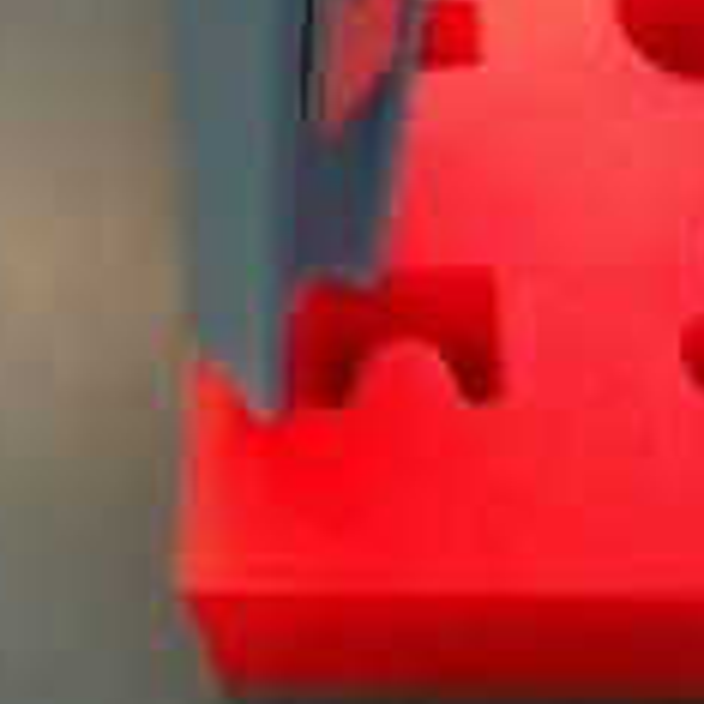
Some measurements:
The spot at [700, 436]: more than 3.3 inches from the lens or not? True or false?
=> true
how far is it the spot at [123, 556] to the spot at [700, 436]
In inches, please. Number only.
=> 5.4
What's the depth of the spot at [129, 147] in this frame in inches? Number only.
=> 11.6
